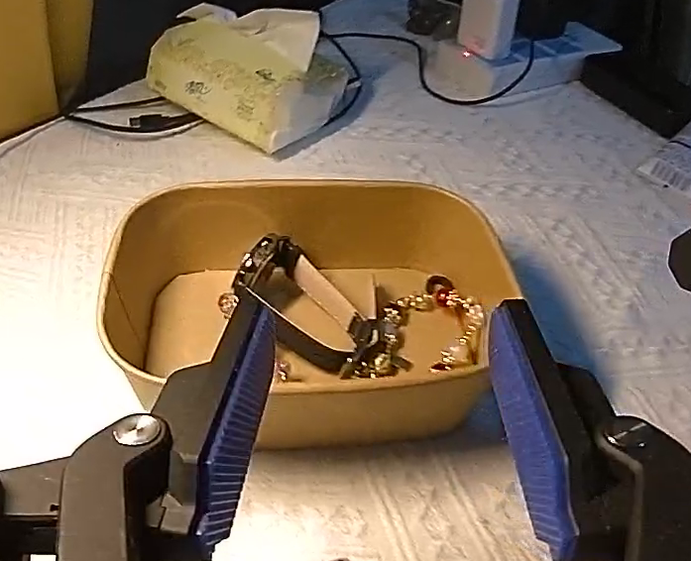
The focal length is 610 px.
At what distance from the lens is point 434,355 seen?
27.6 centimetres

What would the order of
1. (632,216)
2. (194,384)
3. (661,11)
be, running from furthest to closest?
1. (661,11)
2. (632,216)
3. (194,384)

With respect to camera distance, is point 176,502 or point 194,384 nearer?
point 176,502

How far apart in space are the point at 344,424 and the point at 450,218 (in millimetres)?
115

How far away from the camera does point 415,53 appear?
529 millimetres

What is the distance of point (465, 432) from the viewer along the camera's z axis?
0.256m

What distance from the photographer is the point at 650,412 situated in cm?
26.1

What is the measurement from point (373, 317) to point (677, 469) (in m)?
0.206

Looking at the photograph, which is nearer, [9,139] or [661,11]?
[9,139]

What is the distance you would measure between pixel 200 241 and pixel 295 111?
131 mm

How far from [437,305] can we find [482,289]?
0.030 metres

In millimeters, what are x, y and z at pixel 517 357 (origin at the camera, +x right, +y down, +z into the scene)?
(29, 14, 103)

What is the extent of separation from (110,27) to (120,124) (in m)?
0.141

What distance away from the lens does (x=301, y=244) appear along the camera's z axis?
302mm

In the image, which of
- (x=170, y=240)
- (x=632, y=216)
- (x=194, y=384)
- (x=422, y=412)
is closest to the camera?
(x=194, y=384)

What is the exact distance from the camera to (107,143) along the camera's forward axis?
1.292 ft

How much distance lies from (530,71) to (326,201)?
28.8cm

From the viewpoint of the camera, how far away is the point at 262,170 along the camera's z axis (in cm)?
38.4

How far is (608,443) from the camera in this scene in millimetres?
80

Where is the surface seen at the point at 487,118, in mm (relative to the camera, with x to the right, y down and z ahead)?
(110, -123, 451)

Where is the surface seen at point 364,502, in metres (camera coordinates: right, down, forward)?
(0.006, 0.088, 0.230)

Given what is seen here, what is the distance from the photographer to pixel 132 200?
353 mm

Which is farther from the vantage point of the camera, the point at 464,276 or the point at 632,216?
the point at 632,216
